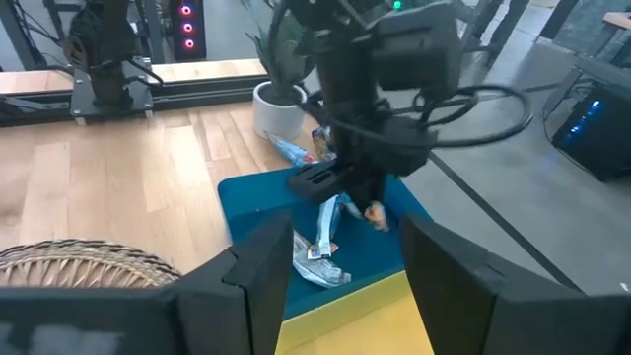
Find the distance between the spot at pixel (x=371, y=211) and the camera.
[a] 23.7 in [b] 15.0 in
b

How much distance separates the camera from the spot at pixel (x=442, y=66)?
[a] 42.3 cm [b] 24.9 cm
b

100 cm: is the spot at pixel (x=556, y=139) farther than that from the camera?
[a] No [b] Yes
b

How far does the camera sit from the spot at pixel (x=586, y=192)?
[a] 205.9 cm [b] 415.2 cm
a

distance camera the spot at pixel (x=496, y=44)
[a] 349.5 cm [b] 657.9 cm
a

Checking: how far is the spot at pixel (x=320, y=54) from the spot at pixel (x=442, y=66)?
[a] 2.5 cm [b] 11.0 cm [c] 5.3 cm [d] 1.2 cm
b

